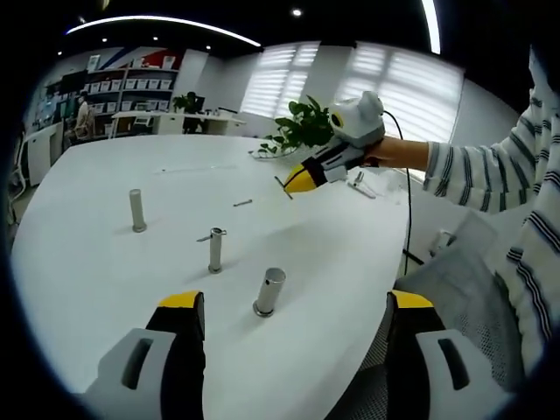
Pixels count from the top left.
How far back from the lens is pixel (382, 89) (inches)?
72.9

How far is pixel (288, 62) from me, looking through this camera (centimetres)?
266.1

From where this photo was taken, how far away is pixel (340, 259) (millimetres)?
328

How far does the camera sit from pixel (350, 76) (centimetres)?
205.9

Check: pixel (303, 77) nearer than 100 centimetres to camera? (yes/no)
no

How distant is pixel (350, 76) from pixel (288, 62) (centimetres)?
140.7

